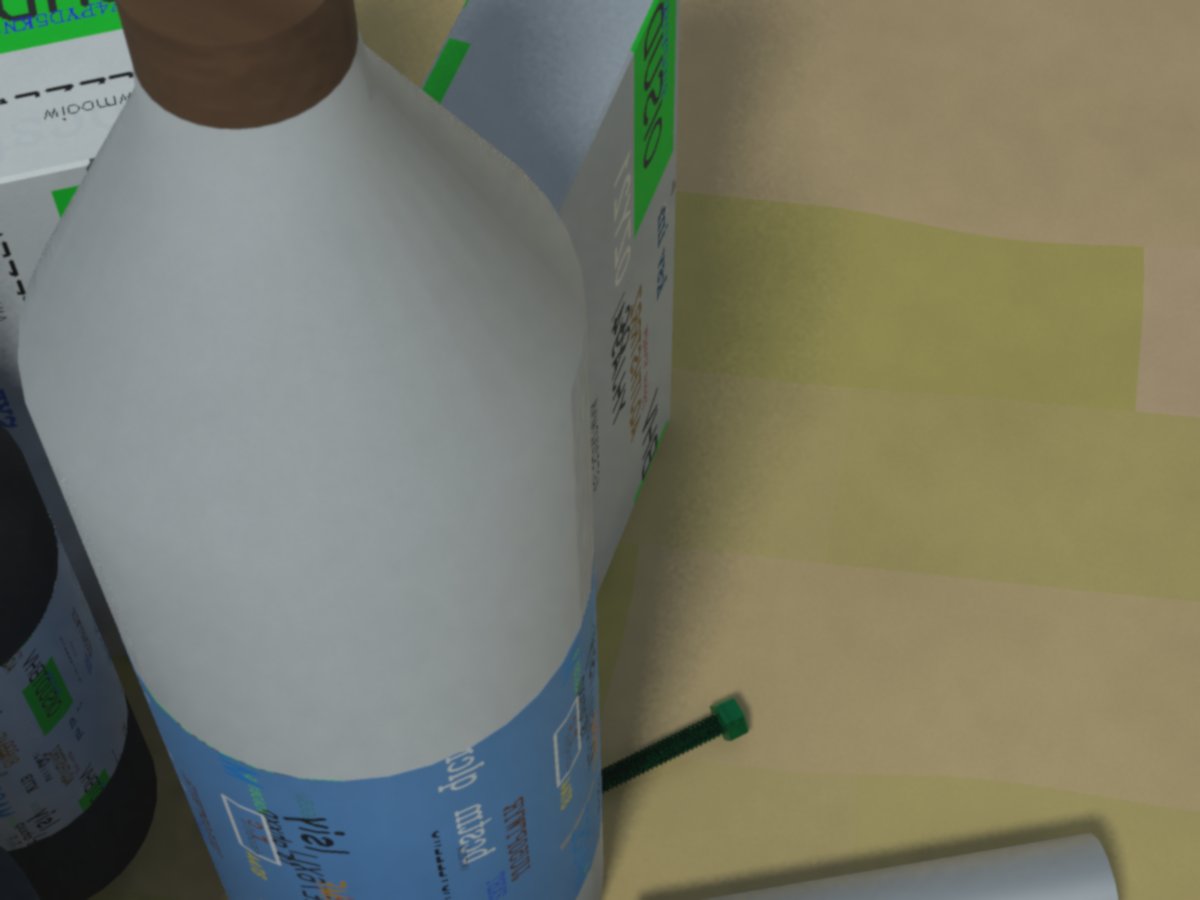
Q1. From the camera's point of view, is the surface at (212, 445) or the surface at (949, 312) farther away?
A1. The surface at (949, 312)

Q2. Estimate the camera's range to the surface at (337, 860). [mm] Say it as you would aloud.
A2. Four hundred thirty-three millimetres

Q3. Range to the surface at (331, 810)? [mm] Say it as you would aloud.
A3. Four hundred thirteen millimetres

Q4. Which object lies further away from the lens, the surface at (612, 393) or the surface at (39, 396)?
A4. The surface at (612, 393)

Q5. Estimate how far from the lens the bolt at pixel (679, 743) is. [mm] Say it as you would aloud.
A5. Five hundred sixty-six millimetres

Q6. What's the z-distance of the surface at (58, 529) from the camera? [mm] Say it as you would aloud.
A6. Five hundred thirty-two millimetres

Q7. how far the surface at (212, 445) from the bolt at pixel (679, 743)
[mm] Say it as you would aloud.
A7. Two hundred sixty-one millimetres

